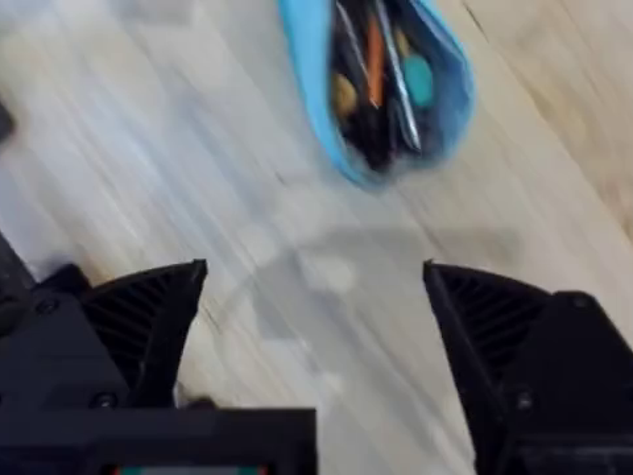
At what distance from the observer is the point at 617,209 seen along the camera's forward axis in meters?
0.41

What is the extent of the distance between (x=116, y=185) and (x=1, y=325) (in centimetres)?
14.8

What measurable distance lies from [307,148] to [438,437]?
0.921 ft

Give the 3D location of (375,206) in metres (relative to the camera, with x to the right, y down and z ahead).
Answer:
(0.051, -0.027, 0.418)

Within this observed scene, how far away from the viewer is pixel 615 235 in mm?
410

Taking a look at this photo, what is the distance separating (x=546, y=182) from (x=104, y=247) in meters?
0.39

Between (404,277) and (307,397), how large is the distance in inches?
5.44

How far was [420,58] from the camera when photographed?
37.5 cm

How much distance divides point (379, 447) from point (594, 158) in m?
0.31

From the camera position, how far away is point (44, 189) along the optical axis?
0.43 m

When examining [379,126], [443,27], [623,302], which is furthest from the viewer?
[623,302]

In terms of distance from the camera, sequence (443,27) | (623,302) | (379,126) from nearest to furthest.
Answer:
(443,27) < (379,126) < (623,302)

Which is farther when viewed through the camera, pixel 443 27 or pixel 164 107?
pixel 164 107

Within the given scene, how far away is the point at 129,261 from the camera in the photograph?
43.3 centimetres

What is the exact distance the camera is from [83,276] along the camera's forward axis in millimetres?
435

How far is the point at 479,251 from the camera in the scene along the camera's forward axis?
417 millimetres

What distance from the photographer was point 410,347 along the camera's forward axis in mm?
427

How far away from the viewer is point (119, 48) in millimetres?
422

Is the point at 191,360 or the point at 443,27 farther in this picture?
the point at 191,360

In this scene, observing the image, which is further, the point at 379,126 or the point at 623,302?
the point at 623,302

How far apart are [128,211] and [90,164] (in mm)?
55

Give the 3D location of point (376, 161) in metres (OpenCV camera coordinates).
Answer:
(0.047, -0.060, 0.379)

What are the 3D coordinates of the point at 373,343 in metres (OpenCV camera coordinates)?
(0.051, 0.094, 0.428)
